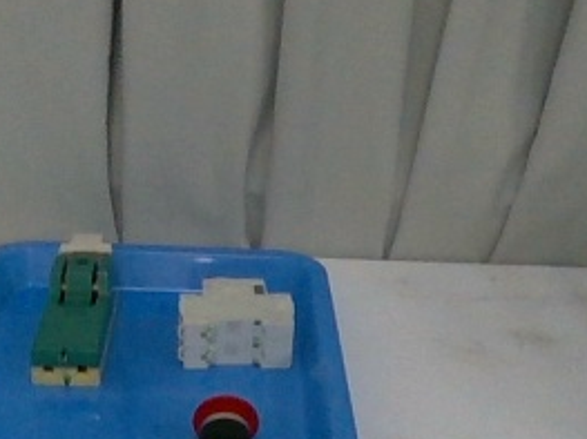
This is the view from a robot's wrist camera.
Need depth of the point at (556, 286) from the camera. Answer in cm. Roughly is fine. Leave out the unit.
74
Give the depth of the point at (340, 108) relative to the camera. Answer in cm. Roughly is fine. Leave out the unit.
69
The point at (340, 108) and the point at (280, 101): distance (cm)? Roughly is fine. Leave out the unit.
5
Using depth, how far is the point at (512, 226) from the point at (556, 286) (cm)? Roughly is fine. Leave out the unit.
6
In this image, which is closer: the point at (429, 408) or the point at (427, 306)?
point at (429, 408)
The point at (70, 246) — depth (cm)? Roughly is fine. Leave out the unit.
63
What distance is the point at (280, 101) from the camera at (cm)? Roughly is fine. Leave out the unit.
68
